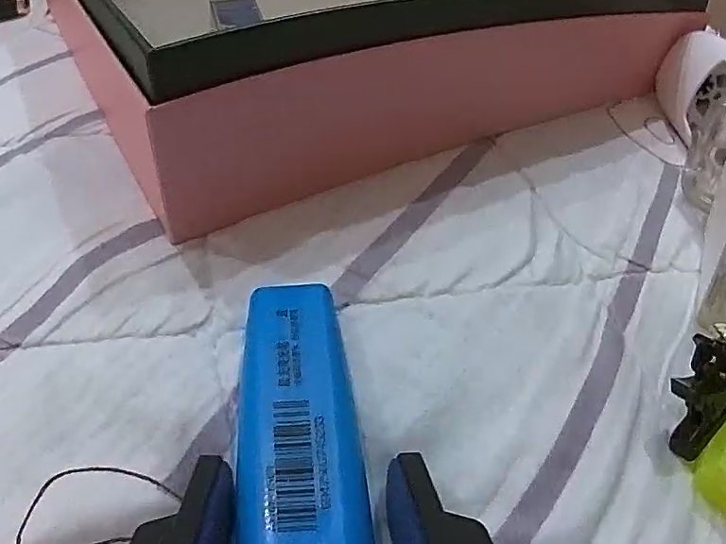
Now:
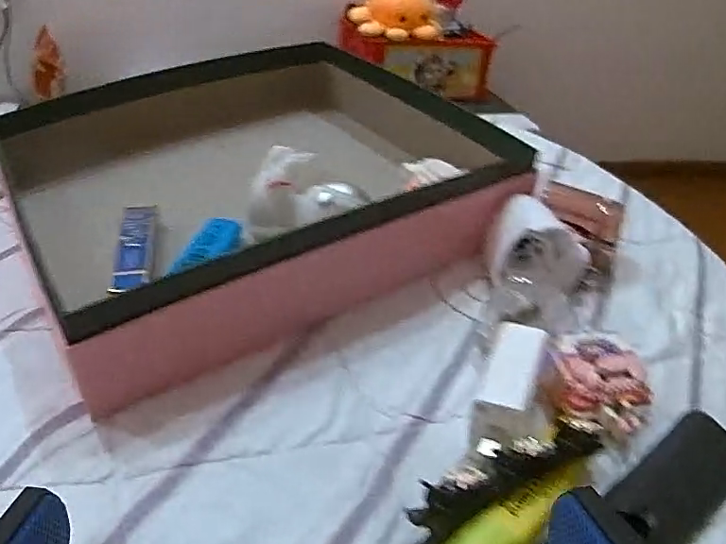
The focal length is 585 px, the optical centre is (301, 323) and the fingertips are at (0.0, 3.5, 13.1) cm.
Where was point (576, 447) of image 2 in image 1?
out of view
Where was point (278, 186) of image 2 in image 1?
out of view
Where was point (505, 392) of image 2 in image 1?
out of view
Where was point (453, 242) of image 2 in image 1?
[627, 72]
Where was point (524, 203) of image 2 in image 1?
[707, 39]
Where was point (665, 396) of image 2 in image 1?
out of view
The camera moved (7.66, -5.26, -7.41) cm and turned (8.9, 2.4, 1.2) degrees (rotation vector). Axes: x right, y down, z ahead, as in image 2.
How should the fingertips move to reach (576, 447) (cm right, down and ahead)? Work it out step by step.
In image 1: out of view, so can't triangulate
Estimated depth ≈ 20.9 cm
Right of the camera ≈ 10.8 cm
Down from the camera ≈ 4.9 cm
From the fingertips = (right, down, depth) - fingertips = (10.8, 4.9, 20.9) - (0.0, 3.5, 13.1) = (10.8, 1.4, 7.8) cm
Would the fingertips close on that exact spot? no
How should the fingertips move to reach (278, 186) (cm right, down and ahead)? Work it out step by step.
In image 1: out of view, so can't triangulate
Estimated depth ≈ 29.1 cm
Right of the camera ≈ -1.2 cm
Down from the camera ≈ -7.0 cm
From the fingertips = (right, down, depth) - fingertips = (-1.2, -7.0, 29.1) - (0.0, 3.5, 13.1) = (-1.2, -10.5, 16.0) cm
Would the fingertips close on that exact spot? no
